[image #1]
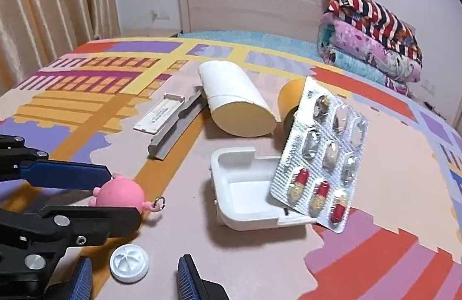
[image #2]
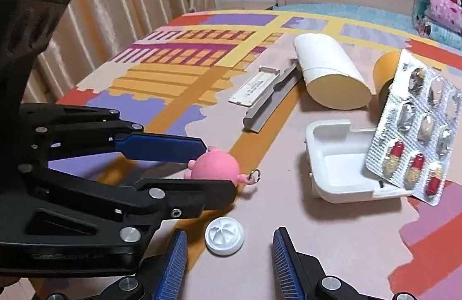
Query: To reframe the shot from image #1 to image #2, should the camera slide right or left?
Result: left
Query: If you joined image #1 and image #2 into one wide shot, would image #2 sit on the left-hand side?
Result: yes
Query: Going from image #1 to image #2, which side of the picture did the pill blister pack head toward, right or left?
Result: right
